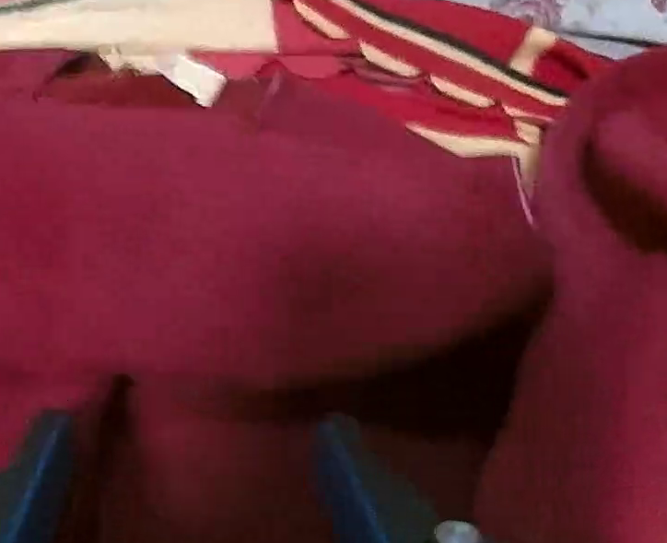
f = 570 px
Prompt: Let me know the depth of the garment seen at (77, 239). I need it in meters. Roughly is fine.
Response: Somewhere near 0.14 m.

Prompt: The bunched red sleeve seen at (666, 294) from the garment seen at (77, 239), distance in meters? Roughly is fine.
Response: Around 0.17 m.

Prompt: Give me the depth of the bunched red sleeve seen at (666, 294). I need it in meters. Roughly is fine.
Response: That's 0.14 m.

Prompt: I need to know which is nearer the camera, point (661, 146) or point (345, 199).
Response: Point (345, 199), I think.

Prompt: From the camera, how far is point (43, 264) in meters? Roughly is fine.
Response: Around 0.14 m.

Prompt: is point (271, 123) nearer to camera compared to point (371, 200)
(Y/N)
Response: N.

